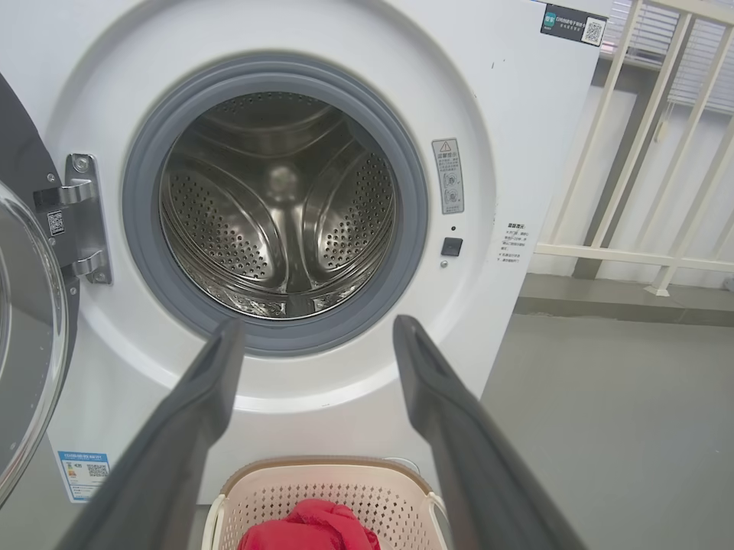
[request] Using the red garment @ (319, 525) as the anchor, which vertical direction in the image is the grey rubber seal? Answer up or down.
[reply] Up.
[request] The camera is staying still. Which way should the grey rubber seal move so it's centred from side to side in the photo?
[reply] Right.
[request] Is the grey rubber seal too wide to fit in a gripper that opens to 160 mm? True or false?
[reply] True.
